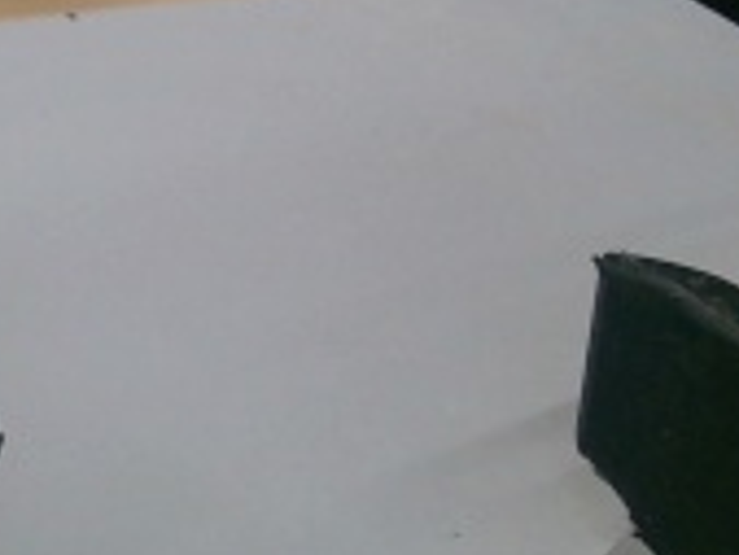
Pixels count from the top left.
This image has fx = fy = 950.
i need the depth for the white table at pixel (317, 194)
roughly 35.8 centimetres
What is the distance between the white table at pixel (317, 194) and the surface at (72, 544), measured point to point?
roughly 17.8 centimetres
Tell me the distance from the camera to the surface at (72, 544).
roughly 21.6 centimetres
The surface at (544, 456) is how far from the surface at (732, 255)?
roughly 16.3 centimetres
Please determine whether the surface at (732, 255) is closer to the camera than the surface at (544, 456).
no
Depth of the surface at (19, 155) from the viewer?
roughly 32.3 centimetres
Compute the depth of the surface at (693, 260) in camera coordinates.
roughly 39.7 centimetres
Can you tell how far the surface at (601, 426) is from the camera?
roughly 11.0 centimetres
